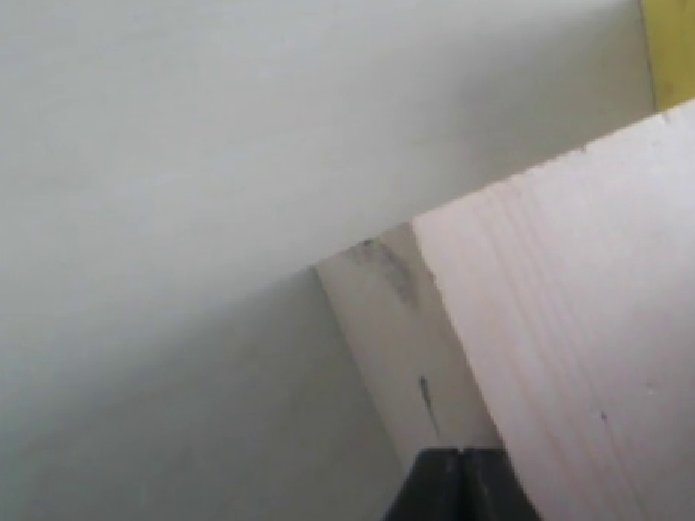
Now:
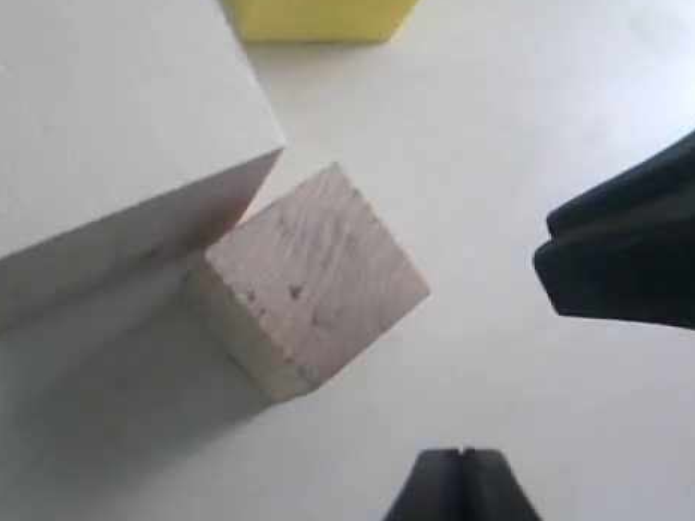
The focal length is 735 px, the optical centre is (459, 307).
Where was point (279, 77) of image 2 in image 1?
out of view
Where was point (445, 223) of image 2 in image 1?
out of view
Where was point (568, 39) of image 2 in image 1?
out of view
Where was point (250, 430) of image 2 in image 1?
out of view
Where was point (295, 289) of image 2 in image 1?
out of view
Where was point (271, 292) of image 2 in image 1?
out of view
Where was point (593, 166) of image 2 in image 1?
out of view
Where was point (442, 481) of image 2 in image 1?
on the gripper
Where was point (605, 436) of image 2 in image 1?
out of view
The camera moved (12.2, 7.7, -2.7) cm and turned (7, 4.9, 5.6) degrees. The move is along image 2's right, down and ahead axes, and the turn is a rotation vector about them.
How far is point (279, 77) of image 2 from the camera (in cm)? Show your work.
In image 1: out of view, so can't triangulate
Depth by eye ≈ 27.1 cm
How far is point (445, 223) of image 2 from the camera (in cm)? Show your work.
In image 1: out of view, so can't triangulate
Depth by eye ≈ 29.2 cm
